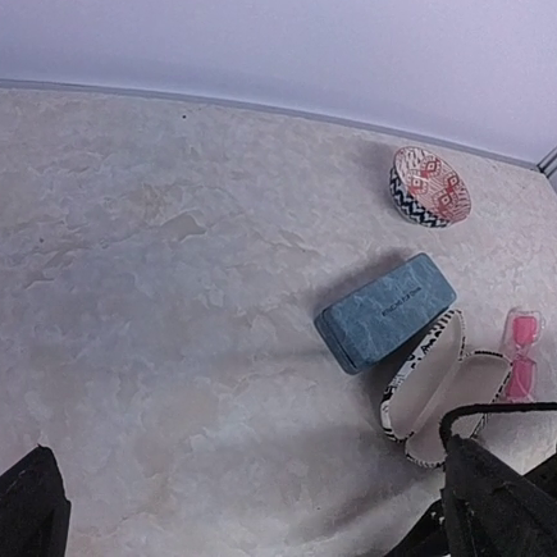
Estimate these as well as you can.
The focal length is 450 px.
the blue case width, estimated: 6.5 cm
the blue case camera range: 40.0 cm
